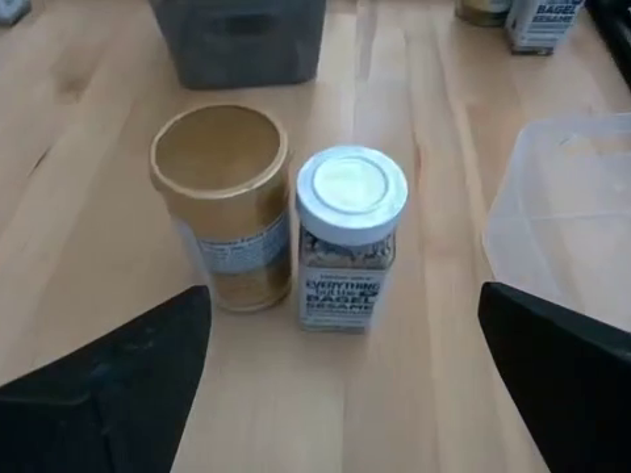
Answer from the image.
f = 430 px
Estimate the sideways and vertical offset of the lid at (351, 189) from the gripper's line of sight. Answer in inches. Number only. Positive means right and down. [0.3, -0.5]
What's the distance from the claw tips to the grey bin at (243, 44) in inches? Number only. 11.3
